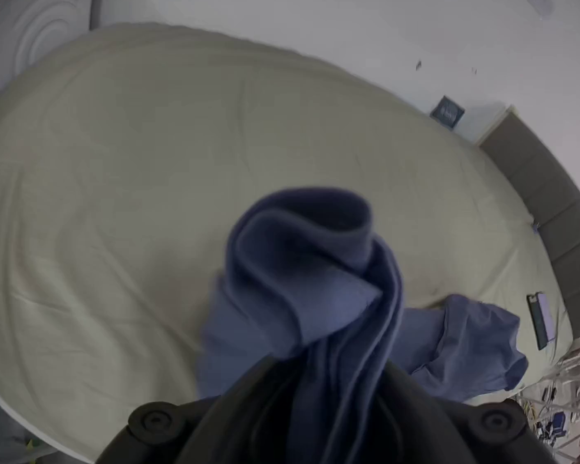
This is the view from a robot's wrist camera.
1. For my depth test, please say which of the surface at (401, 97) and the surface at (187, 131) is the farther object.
surface at (401, 97)
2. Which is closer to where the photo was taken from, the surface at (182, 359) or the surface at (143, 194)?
surface at (182, 359)
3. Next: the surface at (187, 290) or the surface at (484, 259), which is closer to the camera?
surface at (187, 290)
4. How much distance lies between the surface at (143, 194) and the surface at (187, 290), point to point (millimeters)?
134
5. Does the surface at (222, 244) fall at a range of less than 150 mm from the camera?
No
